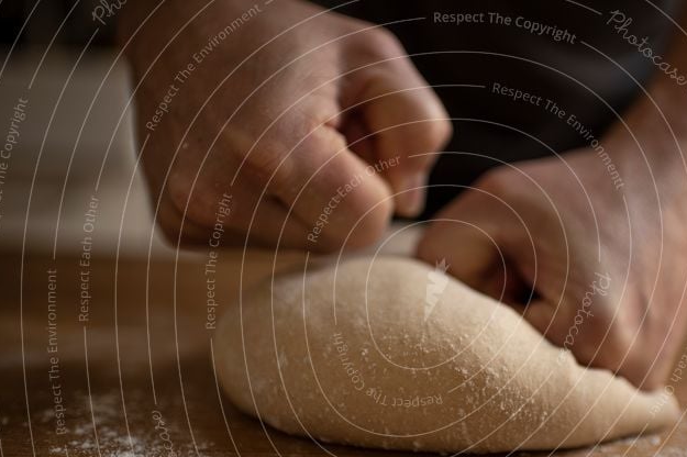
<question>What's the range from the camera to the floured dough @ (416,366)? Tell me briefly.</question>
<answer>0.453 m.</answer>
